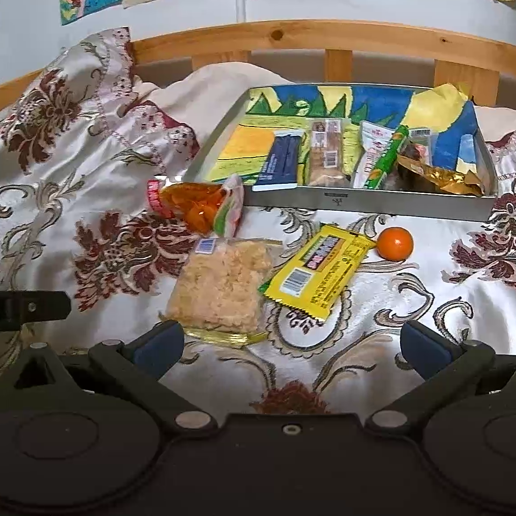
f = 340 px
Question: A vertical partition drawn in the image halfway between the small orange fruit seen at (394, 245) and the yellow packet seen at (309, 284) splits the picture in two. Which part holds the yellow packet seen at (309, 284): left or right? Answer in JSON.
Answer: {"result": "left"}

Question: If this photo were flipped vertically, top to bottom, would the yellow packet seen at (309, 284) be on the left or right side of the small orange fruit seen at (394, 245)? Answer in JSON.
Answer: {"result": "left"}

